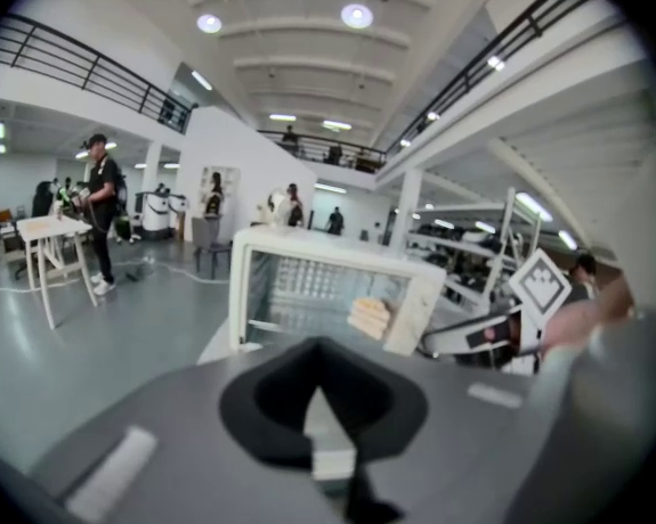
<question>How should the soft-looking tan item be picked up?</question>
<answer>Gently, with a light grip.</answer>
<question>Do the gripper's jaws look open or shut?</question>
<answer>It's hard to tell from this view whether they are open or shut.</answer>
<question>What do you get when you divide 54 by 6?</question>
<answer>Nine.</answer>
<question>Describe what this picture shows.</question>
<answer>A wide-angle view of a large indoor workspace with people, tables and railed upper balconies, with a white box-shaped appliance in front of a dark gripper.</answer>
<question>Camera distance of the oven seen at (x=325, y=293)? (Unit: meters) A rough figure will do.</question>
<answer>It's 0.6 m away.</answer>
